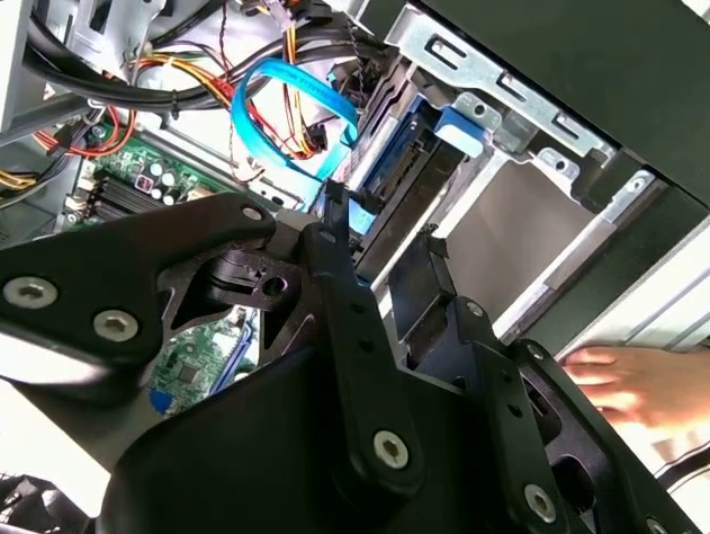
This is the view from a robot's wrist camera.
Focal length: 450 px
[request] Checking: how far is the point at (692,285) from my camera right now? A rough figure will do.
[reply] That's 15 inches.
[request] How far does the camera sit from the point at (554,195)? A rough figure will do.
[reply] The camera is 8 inches from the point at (554,195).
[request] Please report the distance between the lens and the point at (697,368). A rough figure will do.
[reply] Roughly 15 inches.
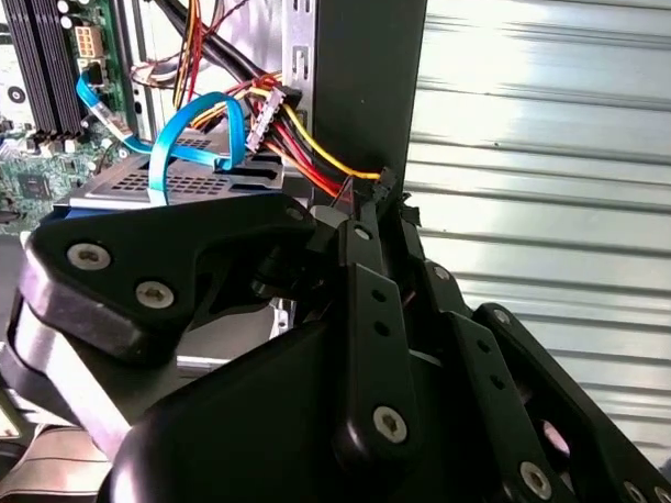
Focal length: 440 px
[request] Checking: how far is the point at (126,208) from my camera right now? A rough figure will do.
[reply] That's 8 inches.
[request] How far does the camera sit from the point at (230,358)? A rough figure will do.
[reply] The camera is 9 inches from the point at (230,358).
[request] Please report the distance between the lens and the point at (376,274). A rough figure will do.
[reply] Roughly 4 inches.
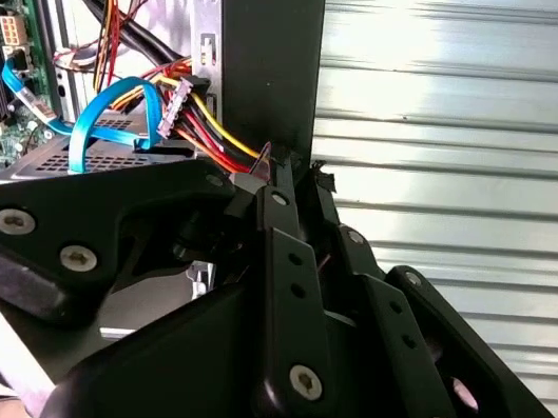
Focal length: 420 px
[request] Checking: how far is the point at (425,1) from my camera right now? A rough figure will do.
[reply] That's 12 inches.
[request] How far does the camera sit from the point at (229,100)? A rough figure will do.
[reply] The camera is 6 inches from the point at (229,100).
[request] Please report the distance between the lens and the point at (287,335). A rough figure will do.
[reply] Roughly 3 inches.
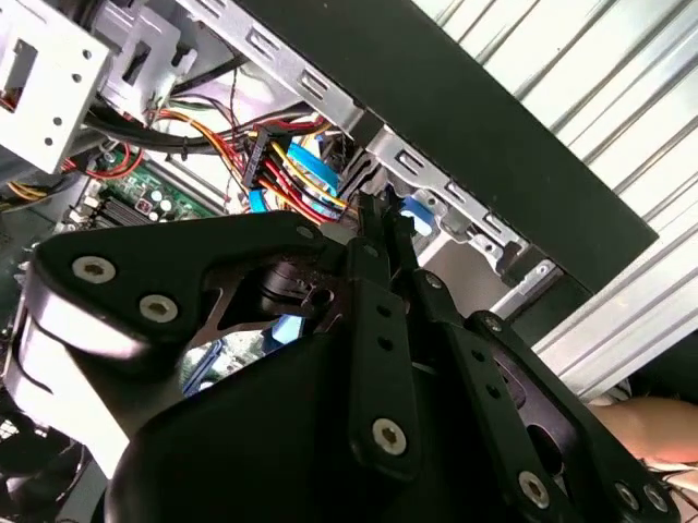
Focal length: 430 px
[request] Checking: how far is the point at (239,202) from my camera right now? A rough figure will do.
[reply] That's 13 inches.
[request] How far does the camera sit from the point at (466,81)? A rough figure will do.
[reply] The camera is 6 inches from the point at (466,81).
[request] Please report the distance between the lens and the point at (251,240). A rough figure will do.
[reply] Roughly 4 inches.
